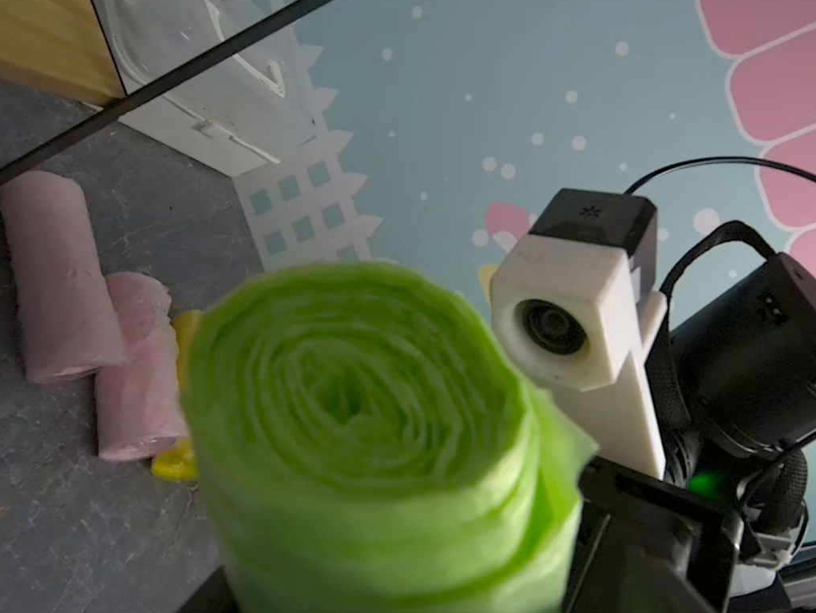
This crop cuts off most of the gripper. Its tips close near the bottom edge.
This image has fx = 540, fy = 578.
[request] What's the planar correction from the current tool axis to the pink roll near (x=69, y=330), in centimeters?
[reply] Left: 23.9 centimeters and down: 9.2 centimeters
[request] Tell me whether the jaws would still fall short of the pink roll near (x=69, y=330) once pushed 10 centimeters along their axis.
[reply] Yes
